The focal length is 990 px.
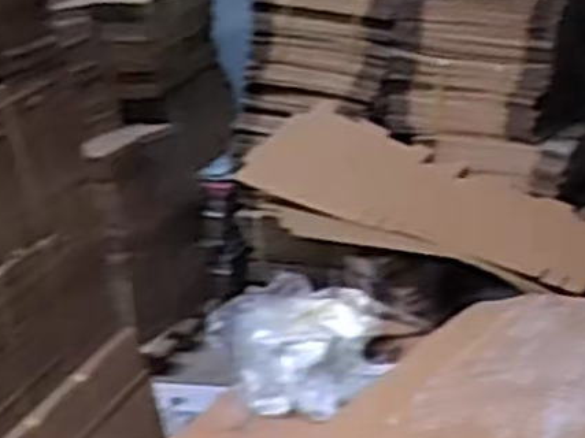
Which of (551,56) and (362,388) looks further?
(551,56)

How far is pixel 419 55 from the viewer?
2.589 metres

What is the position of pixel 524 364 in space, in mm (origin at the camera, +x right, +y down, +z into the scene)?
(342, 215, 1438)

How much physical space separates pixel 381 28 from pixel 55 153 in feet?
3.554

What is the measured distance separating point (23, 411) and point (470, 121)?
1358 mm

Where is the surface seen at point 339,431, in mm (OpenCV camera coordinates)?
(64, 290, 1352)

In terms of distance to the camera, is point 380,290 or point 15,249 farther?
point 380,290

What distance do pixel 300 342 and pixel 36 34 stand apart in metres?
0.744

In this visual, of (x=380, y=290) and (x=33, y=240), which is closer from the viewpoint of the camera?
(x=33, y=240)

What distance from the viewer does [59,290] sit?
6.083ft

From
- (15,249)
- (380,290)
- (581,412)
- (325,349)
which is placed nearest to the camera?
(581,412)

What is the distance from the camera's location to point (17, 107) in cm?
175.5

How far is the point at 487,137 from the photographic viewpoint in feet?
8.445

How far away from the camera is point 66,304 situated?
187.4cm

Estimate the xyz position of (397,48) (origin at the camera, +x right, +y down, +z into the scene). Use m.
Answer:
(0.280, -0.450, 2.611)

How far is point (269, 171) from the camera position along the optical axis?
2.454 meters

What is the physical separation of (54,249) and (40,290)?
0.251 ft

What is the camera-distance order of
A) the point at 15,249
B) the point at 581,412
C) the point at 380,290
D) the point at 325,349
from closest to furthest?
1. the point at 581,412
2. the point at 325,349
3. the point at 15,249
4. the point at 380,290

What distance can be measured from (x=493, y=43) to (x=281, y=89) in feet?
2.073

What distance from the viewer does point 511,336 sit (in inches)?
59.05

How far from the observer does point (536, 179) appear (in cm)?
243.7

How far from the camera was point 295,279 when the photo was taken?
161.0cm

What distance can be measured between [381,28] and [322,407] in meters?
1.418
